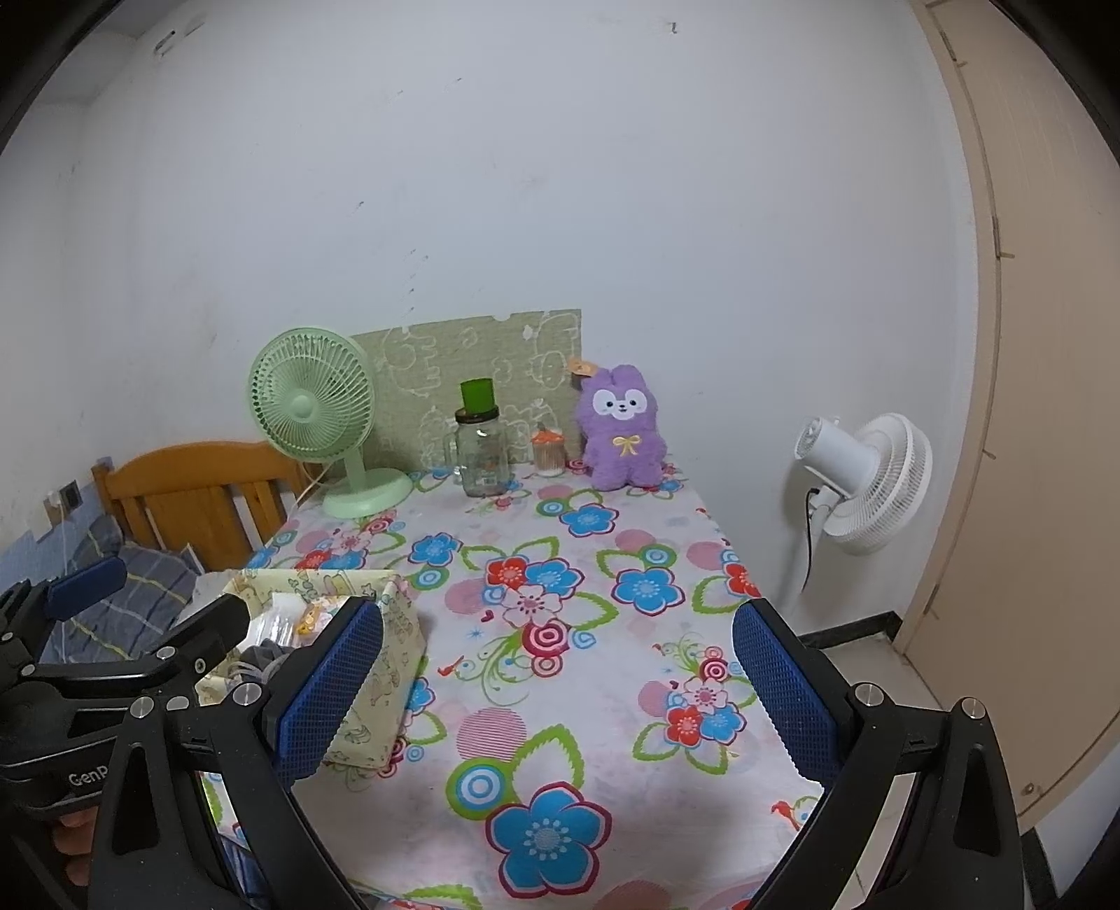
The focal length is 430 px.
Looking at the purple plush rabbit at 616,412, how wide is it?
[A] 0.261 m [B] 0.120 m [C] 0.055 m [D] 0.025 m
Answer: [B] 0.120 m
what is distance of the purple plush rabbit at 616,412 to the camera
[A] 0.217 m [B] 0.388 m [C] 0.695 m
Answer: [C] 0.695 m
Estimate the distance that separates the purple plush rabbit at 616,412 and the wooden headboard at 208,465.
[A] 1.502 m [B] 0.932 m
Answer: [B] 0.932 m
